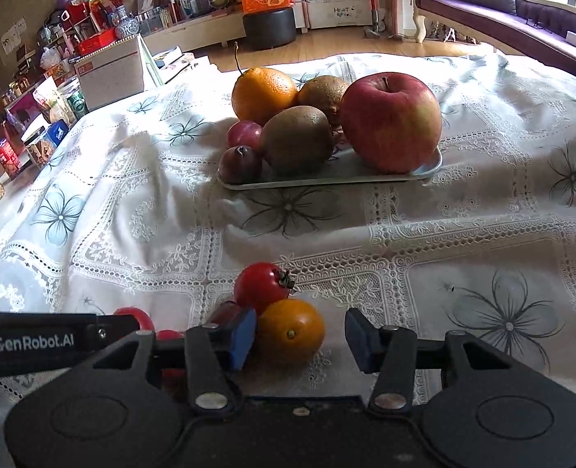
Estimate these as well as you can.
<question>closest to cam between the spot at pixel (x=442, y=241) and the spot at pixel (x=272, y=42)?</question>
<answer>The spot at pixel (x=442, y=241).</answer>
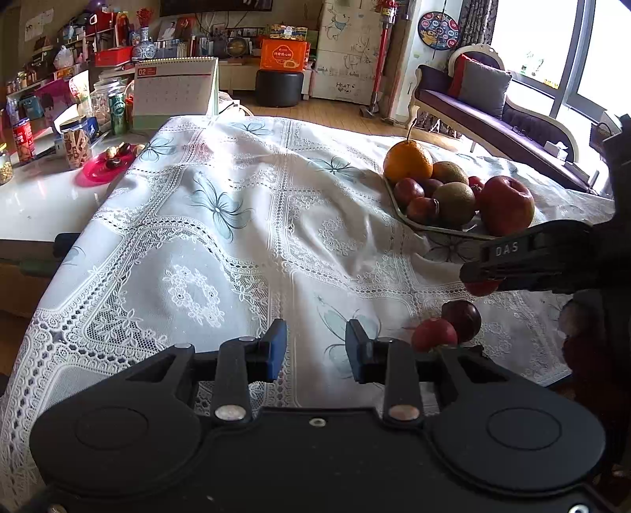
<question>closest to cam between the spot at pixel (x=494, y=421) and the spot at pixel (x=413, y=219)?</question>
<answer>The spot at pixel (x=494, y=421).</answer>
